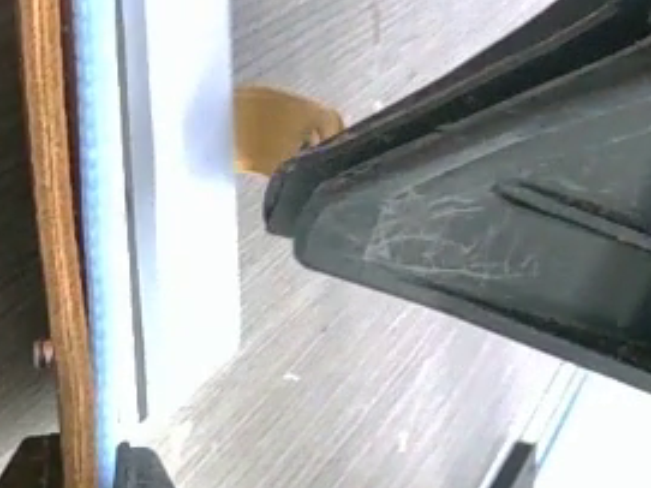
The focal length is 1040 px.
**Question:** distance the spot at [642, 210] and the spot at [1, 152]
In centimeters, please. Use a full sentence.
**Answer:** Taking depth into account, the spot at [642, 210] and the spot at [1, 152] are 11.2 cm apart.

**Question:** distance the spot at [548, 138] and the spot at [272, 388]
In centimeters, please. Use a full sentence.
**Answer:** Taking depth into account, the spot at [548, 138] and the spot at [272, 388] are 14.6 cm apart.

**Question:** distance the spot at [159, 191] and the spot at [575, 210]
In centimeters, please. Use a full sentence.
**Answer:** Taking depth into account, the spot at [159, 191] and the spot at [575, 210] are 7.0 cm apart.

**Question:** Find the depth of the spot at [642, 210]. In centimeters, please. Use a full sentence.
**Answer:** Along the camera's viewing axis, the spot at [642, 210] is 19.4 cm out.

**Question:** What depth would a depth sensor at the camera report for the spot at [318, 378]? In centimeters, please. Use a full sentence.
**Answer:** The range from the camera to the spot at [318, 378] is 33.7 cm.

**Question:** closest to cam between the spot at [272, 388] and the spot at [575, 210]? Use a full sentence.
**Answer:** Comparing the spot at [272, 388] and the spot at [575, 210], the smaller distance from the camera belongs to the spot at [575, 210].

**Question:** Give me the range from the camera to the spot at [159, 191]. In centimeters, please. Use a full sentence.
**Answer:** The range from the camera to the spot at [159, 191] is 18.3 cm.

